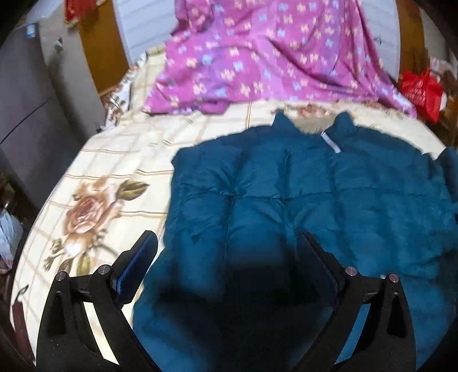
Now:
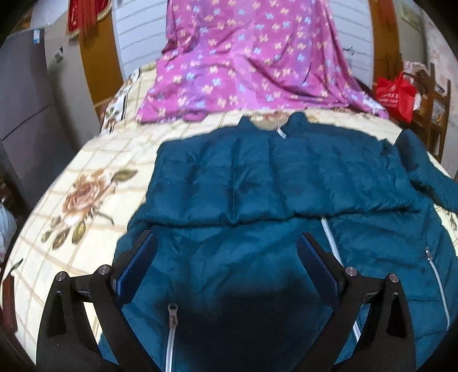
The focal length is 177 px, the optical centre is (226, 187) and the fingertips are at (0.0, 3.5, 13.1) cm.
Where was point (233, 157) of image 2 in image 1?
[283, 184]
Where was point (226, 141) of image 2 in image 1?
[268, 154]
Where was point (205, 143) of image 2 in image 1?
[239, 156]
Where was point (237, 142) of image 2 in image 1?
[286, 157]
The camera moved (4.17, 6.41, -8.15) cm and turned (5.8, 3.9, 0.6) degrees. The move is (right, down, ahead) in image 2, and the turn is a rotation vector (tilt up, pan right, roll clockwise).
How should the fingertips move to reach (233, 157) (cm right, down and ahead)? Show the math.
Match in image 1: (283, 184)
Lens distortion: small
Without the rotation = (283, 184) rotated by (-5.8, -3.9, -0.6) degrees = (270, 201)
Shift in y = 201 - 157 = 44 px
Pixels from centre = 201 - 187 = 14 px
Depth = (focal length * move down - pixels from centre * move ahead) / shift = (177 * 6.41 - 14 * (-8.15)) / 44 = (1134.57 - (-114.1)) / 44 = 1248.67 / 44 = 28.4 cm
Right of the camera = (x - centre x) * depth / focal length = (233 - 226) * 28.4 / 177 = 1.1 cm
Down from the camera = (y - centre y) * depth / focal length = (157 - 187) * 28.4 / 177 = -4.8 cm
Offset = (right, down, depth) - fingertips = (1.1, -4.8, 28.4) - (0.0, 3.5, 13.1) = (1.1, -8.3, 15.3) cm
Is that point where the fingertips would close? no
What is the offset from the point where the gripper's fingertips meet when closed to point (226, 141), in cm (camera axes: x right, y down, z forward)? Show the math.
Match in image 1: (268, 154)
Lens distortion: small
Without the rotation = (268, 154) rotated by (-5.8, -3.9, -0.6) degrees = (255, 172)
Shift in y = 172 - 141 = 31 px
Pixels from centre = 172 - 187 = -15 px
Depth = (focal length * move down - pixels from centre * move ahead) / shift = (177 * 6.41 - (-15) * (-8.15)) / 31 = (1134.57 - 122.25) / 31 = 1012.32 / 31 = 32.7 cm
Right of the camera ~ -0.1 cm
Down from the camera ~ -8.6 cm
Offset = (right, down, depth) - fingertips = (-0.1, -8.6, 32.7) - (0.0, 3.5, 13.1) = (-0.1, -12.1, 19.6) cm
Is that point where the fingertips would close? no
